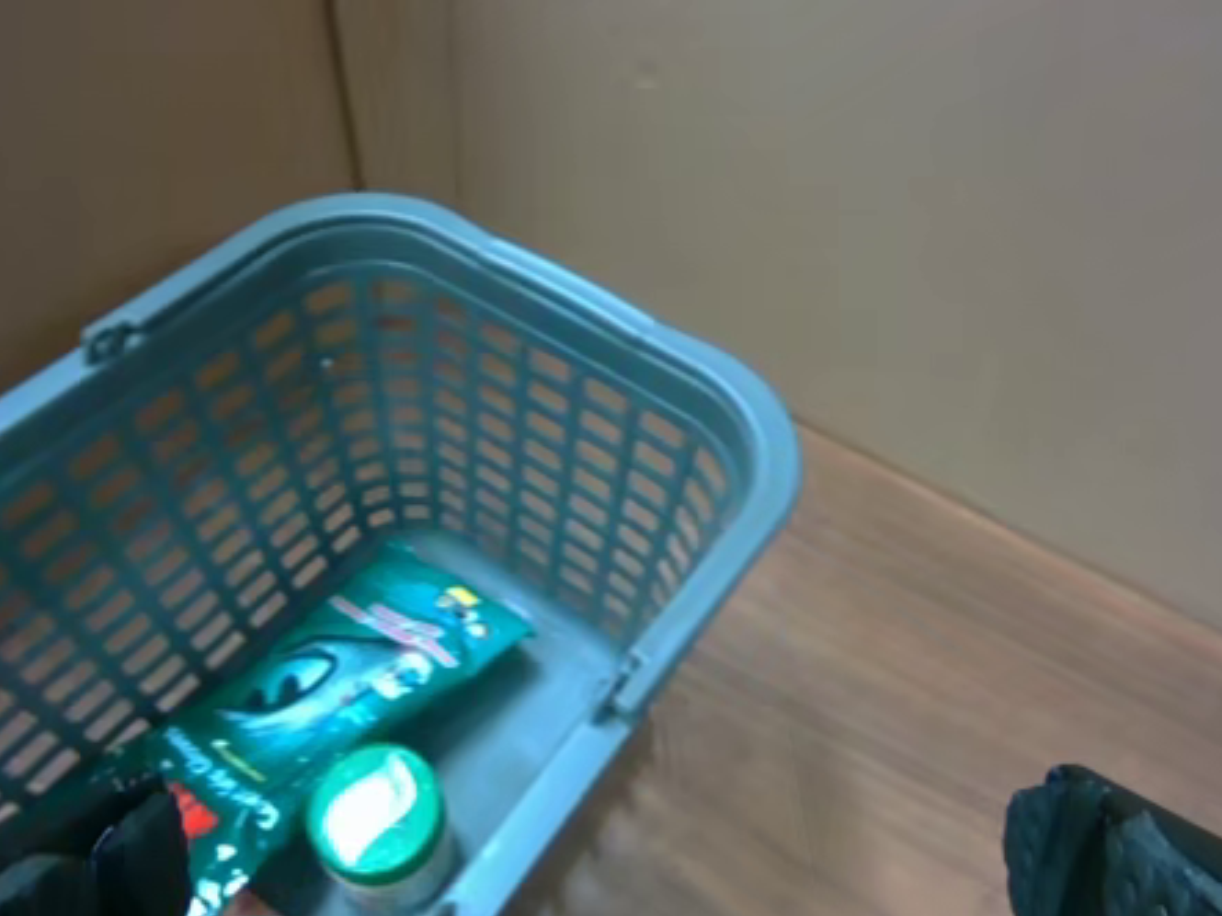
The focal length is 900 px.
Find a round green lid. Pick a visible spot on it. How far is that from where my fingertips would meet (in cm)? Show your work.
Where the fingertips would meet: at (602, 815), depth ≈ 9.5 cm
Round green lid: at (379, 795), depth ≈ 43.5 cm
Forward = object depth - fingertip depth = 43.5 - 9.5 = 34.0 cm
Right of the fingertips ≈ -11.2 cm
Down from the fingertips ≈ 11.1 cm
Distance = √(forward² + right² + down²) = √(34.0² + (-11.2)² + 11.1²) = 37.5 cm
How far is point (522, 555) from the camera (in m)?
0.594
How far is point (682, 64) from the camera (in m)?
0.606
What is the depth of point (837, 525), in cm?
71.7
